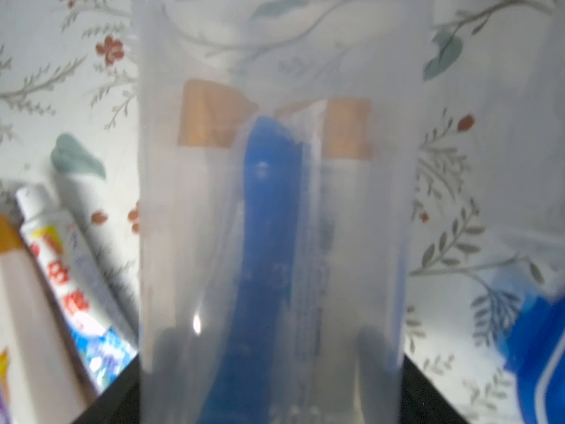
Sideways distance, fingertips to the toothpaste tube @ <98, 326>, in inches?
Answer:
left by 3.0
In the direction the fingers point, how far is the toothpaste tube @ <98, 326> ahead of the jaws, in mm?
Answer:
15
